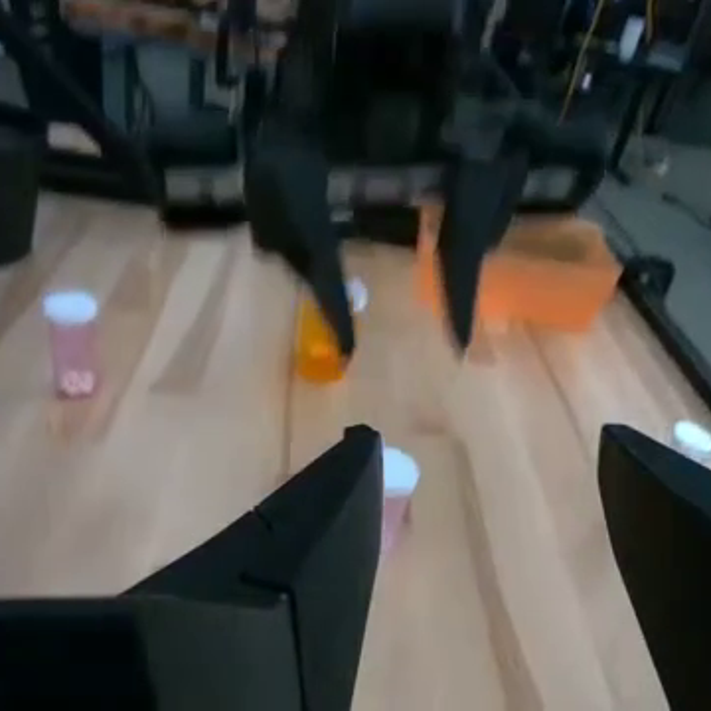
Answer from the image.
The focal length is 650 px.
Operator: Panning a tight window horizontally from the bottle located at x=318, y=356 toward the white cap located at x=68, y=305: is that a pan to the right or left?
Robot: left
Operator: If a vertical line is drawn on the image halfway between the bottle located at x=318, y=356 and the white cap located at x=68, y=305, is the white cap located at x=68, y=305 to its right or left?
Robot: left
